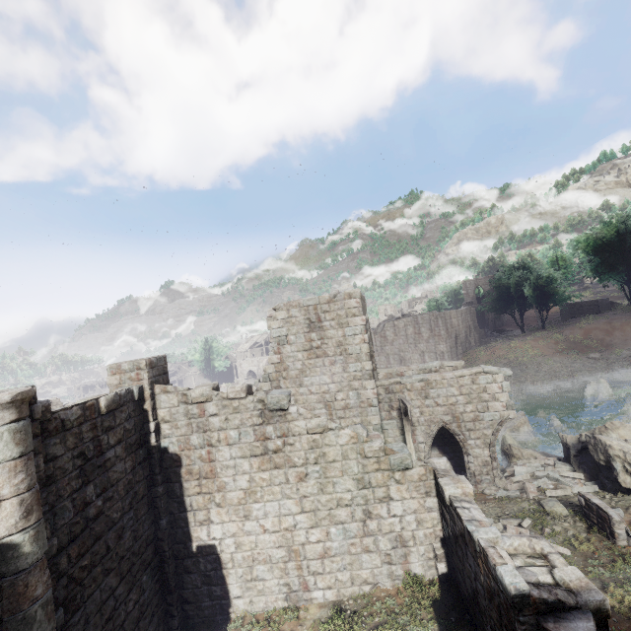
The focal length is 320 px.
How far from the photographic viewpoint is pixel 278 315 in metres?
15.2

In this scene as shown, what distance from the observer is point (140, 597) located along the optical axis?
8.70 meters

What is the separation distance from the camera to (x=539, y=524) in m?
10.8

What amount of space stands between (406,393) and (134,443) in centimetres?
1137

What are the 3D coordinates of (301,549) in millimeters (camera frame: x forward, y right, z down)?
(9828, -445, 7294)

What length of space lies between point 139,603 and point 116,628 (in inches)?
35.0

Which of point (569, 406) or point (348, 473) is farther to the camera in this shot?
point (569, 406)

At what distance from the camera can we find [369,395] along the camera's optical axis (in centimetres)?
1438

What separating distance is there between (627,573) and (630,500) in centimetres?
385

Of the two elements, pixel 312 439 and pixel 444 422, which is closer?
pixel 312 439

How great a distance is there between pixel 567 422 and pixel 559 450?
356cm

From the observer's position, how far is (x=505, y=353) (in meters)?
40.2

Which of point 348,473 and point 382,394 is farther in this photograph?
point 382,394

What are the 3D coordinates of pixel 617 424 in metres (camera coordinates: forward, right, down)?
(16.48, 15.79, 5.69)

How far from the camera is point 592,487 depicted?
487 inches

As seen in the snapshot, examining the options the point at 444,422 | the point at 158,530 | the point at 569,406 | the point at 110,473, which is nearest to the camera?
the point at 110,473

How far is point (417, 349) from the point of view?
41.4 m

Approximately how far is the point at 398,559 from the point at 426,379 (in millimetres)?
7433

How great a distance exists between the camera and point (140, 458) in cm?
959

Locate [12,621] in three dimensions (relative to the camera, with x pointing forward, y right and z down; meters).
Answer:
(5.21, -5.01, 5.06)

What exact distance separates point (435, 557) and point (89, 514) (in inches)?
382

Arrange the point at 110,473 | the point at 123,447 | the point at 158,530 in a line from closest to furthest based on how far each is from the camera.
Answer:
the point at 110,473 < the point at 123,447 < the point at 158,530

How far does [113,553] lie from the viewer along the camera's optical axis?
8039 millimetres
